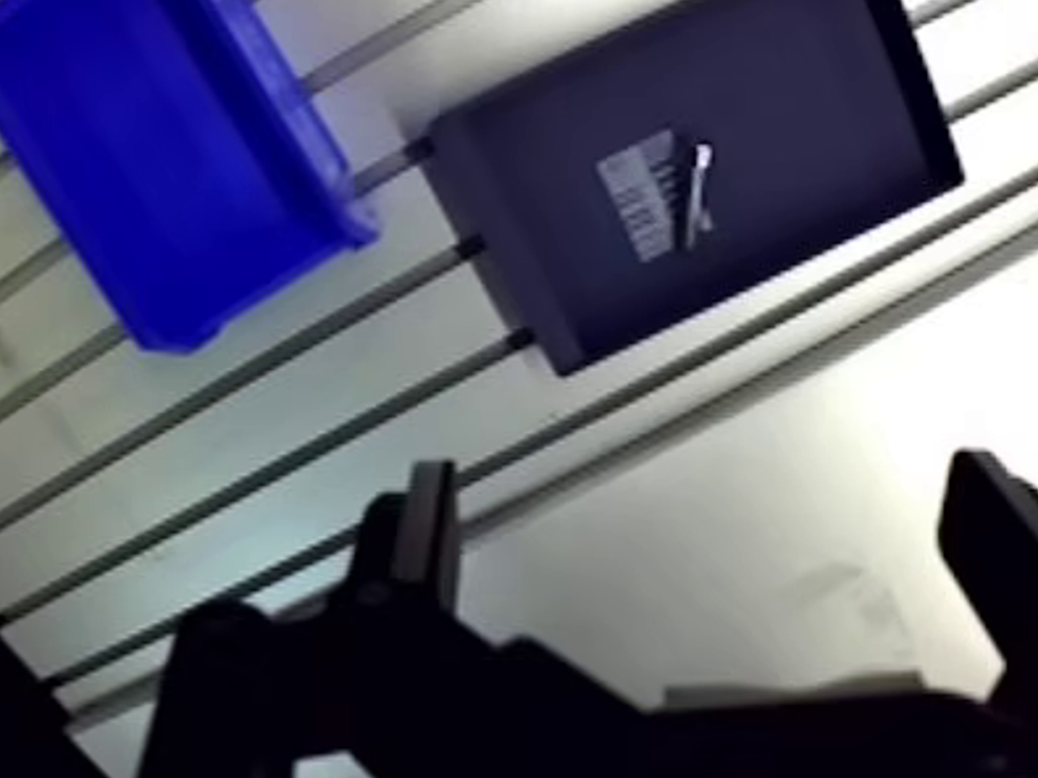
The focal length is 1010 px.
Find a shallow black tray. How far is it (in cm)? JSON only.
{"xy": [842, 85], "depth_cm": 43.0}
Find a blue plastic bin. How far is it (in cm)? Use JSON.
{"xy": [156, 124], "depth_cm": 42.1}
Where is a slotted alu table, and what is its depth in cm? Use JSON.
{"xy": [947, 390], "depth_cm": 48.5}
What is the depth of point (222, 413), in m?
0.476
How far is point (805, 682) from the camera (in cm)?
54.1
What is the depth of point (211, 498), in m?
0.498
